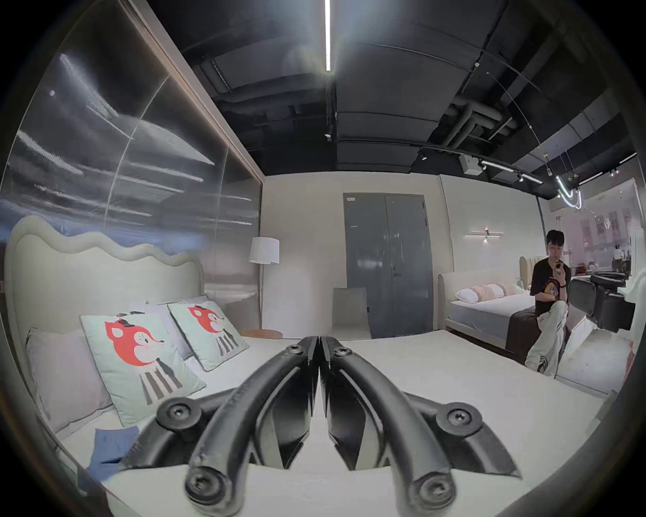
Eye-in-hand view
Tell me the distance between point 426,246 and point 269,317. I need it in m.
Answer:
In the real scene, point 426,246 and point 269,317 are separated by 2.78 m, point to point.
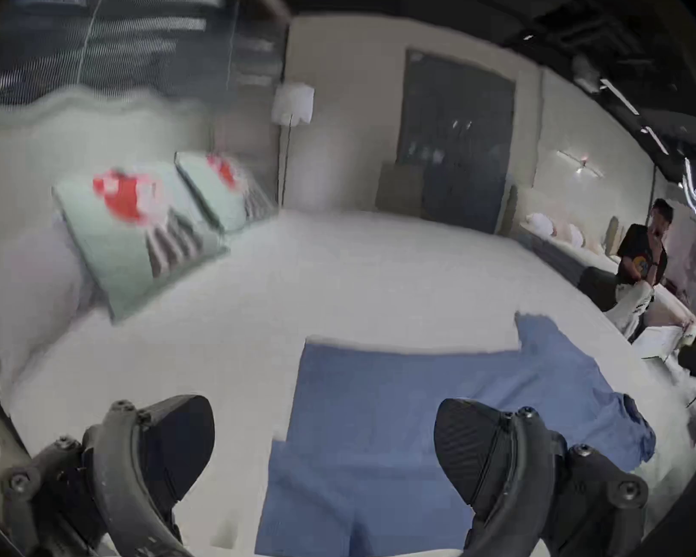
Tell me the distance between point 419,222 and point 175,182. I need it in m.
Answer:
In the real scene, point 419,222 and point 175,182 are separated by 1.19 m, point to point.
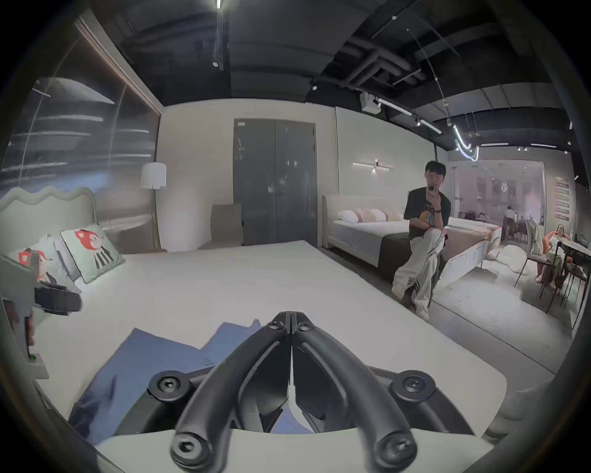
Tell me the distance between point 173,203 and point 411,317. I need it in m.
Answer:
In the real scene, point 173,203 and point 411,317 are separated by 3.13 m, point to point.
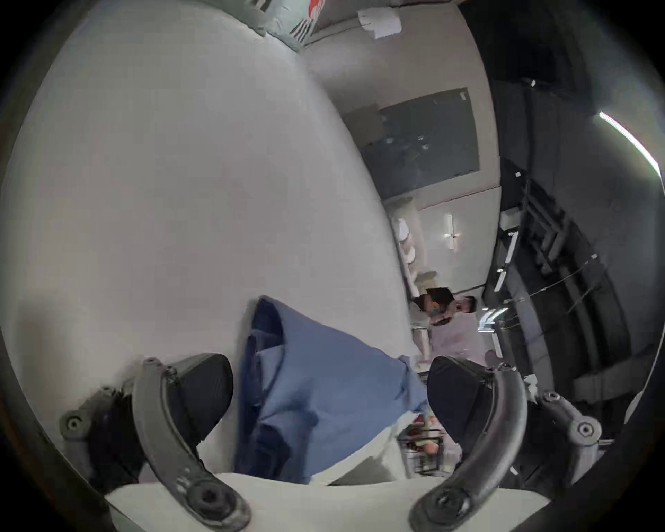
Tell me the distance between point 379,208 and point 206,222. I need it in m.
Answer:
In the real scene, point 379,208 and point 206,222 are separated by 1.17 m, point to point.
